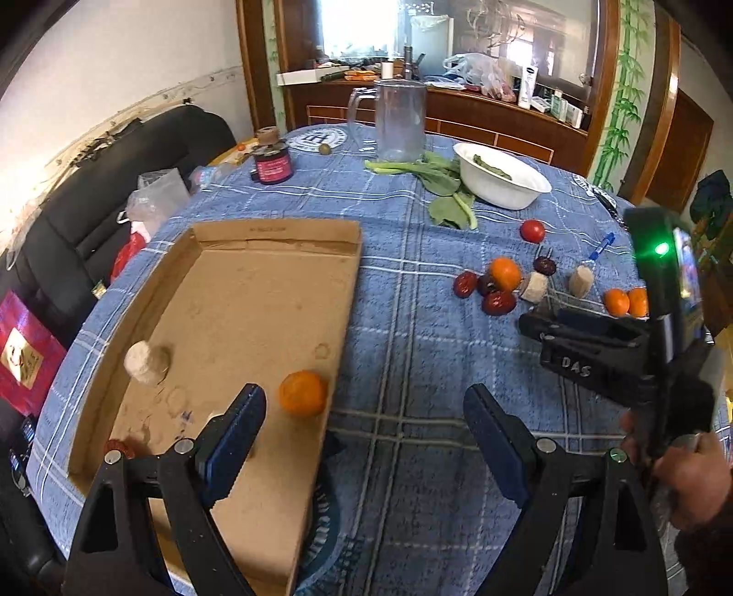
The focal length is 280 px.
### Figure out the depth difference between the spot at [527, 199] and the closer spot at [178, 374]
The spot at [527, 199] is farther by 0.118 meters.

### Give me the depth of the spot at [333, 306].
Around 0.242 meters.

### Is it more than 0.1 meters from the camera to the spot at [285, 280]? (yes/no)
Yes.

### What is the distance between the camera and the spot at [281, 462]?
0.160 meters.

